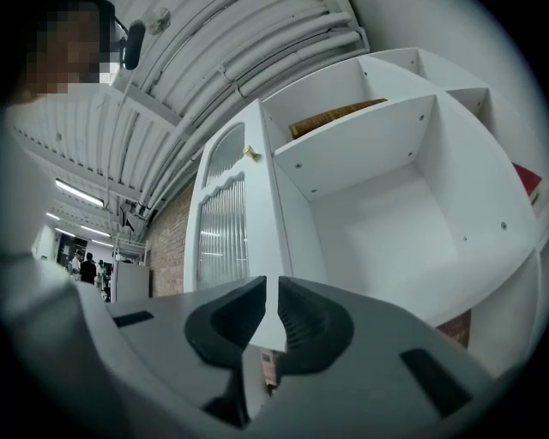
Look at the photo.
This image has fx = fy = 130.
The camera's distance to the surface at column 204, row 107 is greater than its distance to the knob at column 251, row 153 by 0.544 metres.
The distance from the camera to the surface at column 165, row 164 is 1.397 metres.
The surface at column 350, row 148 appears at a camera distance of 0.238 metres.
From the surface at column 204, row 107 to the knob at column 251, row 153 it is 1.050 metres.
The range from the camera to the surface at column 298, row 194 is 0.335 metres.
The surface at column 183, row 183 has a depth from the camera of 1.604 metres.
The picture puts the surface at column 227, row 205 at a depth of 0.271 metres.
